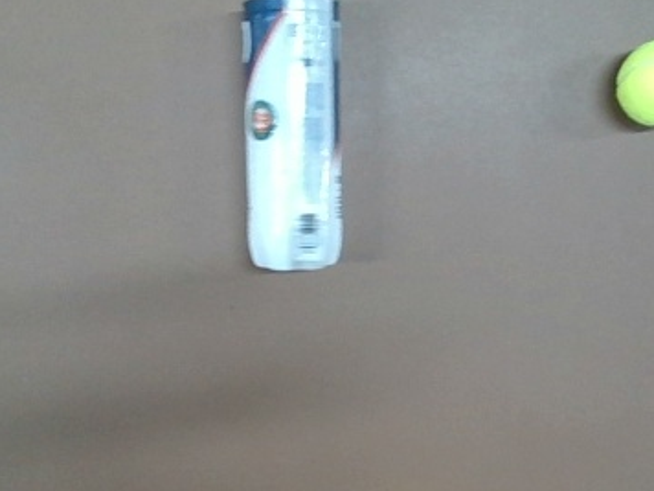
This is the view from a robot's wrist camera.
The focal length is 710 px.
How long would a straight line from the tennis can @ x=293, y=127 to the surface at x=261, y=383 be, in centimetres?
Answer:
23.8
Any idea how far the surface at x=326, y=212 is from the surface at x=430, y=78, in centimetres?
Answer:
15.2
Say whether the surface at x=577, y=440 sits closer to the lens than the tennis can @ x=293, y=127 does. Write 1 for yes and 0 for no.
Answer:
0
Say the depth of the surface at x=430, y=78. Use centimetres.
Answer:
61.4
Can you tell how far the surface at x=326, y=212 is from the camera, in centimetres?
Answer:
56.4
